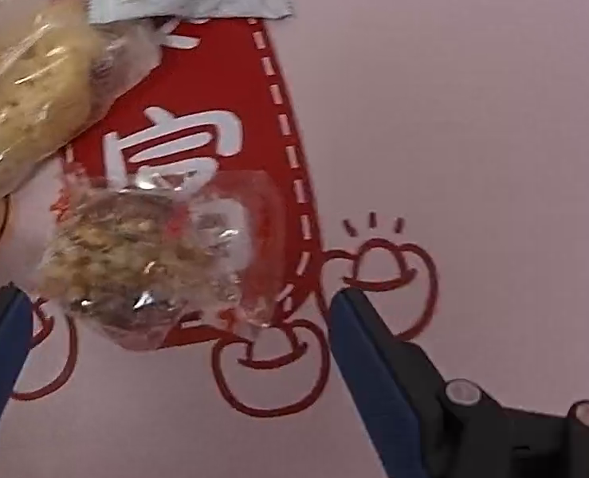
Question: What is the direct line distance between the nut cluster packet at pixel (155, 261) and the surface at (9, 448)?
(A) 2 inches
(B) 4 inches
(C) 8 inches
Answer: B

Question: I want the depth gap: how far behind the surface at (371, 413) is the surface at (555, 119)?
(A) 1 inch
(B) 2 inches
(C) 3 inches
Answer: C

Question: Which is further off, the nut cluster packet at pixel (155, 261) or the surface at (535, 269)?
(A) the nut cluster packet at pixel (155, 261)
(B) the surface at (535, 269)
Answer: B

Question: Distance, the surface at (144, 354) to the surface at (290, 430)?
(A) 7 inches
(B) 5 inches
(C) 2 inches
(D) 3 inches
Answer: C

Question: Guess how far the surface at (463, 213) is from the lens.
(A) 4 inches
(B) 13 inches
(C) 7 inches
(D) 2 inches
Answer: C

